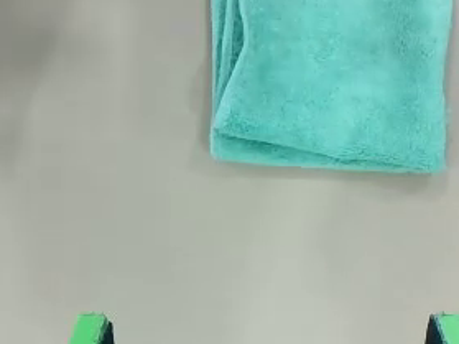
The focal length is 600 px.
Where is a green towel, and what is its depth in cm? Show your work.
Location: (331, 17)
Edges: (213, 40), (444, 51)
Apparent span = sqrt((444 - 213)**2 + (51 - 40)**2) = 231 px
Physical span ~ 17.1 cm
Distance from the camera = focal length * physical span / apparent span = 600 * 17.1 / 231 = 44.4 cm
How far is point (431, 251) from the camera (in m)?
0.433
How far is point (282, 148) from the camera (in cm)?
42.5
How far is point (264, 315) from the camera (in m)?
0.442
